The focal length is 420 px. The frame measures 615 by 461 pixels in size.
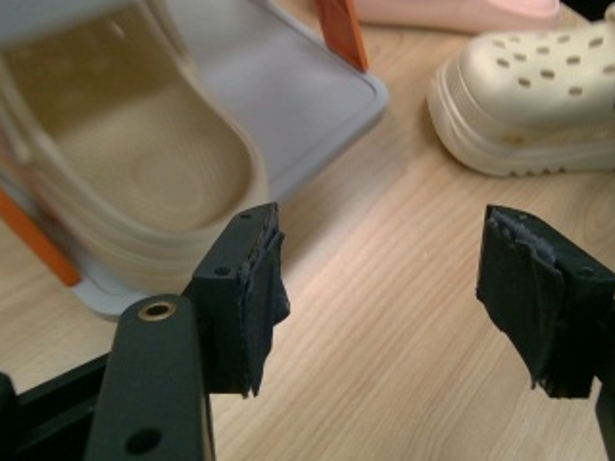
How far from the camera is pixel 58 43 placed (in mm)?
239

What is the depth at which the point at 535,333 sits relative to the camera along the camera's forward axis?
0.08 m

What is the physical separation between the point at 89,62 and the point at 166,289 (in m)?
0.14

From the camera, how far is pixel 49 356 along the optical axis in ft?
0.66

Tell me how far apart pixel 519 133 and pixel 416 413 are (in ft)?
0.62

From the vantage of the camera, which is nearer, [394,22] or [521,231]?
[521,231]

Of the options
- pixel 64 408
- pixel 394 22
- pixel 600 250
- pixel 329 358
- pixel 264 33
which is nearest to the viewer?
pixel 64 408

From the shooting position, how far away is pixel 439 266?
254 millimetres

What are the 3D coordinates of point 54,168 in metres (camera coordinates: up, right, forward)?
(0.025, -0.100, 0.174)

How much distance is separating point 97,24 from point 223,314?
231mm

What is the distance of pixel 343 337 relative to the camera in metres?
0.22

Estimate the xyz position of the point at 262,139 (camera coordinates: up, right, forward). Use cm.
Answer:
(5.8, -2.8, 26.9)

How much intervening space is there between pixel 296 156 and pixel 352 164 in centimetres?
4.1

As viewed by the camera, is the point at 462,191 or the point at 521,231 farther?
the point at 462,191

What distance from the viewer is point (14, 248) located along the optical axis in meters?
0.22

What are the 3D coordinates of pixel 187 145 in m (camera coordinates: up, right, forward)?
(0.043, -0.059, 0.214)

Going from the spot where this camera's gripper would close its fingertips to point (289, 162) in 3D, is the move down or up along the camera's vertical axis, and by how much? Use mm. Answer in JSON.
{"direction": "up", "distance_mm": 50}

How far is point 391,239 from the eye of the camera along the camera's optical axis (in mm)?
259

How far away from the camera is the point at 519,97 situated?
9.85 inches

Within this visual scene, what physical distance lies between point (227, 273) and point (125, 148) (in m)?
0.16

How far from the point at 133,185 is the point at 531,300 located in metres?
0.18

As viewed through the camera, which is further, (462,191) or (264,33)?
(264,33)

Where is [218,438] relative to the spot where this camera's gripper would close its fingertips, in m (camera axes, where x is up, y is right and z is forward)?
(-0.087, -0.059, 0.080)

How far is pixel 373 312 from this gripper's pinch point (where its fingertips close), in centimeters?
12.9

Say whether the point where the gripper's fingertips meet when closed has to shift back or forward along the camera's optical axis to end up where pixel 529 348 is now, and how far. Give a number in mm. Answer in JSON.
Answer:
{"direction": "back", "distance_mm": 32}

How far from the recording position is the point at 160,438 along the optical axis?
0.160 ft

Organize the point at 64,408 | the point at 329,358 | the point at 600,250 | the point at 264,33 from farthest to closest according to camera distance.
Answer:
the point at 264,33 → the point at 600,250 → the point at 329,358 → the point at 64,408
